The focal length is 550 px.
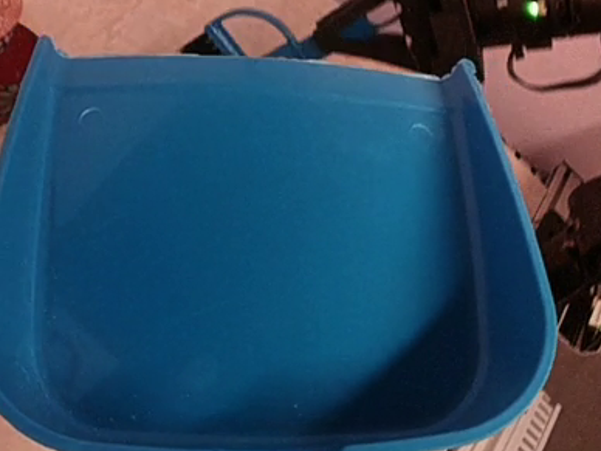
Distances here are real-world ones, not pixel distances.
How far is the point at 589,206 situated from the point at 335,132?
424 mm

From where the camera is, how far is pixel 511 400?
95 mm

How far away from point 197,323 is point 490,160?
0.267 feet

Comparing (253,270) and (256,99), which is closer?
(253,270)

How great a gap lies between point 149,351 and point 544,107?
694mm

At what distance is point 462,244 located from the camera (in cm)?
13.0

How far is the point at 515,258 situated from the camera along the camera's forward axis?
116 mm

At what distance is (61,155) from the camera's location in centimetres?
12.6

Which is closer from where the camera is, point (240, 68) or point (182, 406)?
point (182, 406)

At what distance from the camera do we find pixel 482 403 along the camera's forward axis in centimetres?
10.4

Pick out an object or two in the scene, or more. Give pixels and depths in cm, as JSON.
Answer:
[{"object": "blue dustpan", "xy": [251, 282], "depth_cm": 11.9}]

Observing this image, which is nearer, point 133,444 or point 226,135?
point 133,444

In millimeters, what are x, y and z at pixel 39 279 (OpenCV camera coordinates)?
(-57, 11, 111)

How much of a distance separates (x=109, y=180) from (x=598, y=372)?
1.881 feet

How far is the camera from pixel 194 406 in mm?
105

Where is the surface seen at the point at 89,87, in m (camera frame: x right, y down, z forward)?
(-0.056, -0.037, 0.135)

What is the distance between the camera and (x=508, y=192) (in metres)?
0.123

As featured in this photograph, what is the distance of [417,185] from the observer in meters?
0.136
